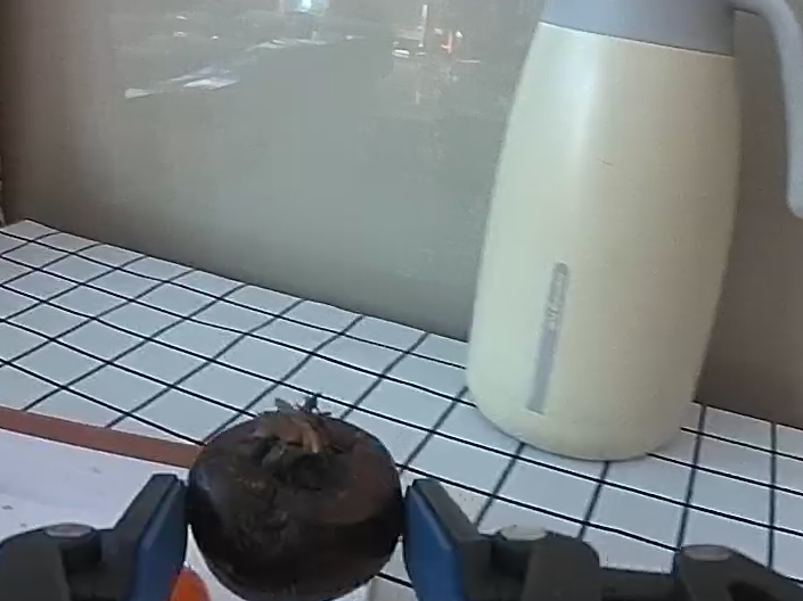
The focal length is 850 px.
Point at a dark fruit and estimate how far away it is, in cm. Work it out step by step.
Location: (294, 501)
Opposite edges: (202, 552), (392, 459)
Size in pixels = √((392 - 202)² + (552 - 459)²) = 212 px
Real size ≈ 3.5 cm
Distance from the camera = focal length × real size / size in pixels = 850 × 3.5 / 212 = 14.0 cm
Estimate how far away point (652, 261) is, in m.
0.381
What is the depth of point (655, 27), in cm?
35.3
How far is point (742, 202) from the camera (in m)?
0.469
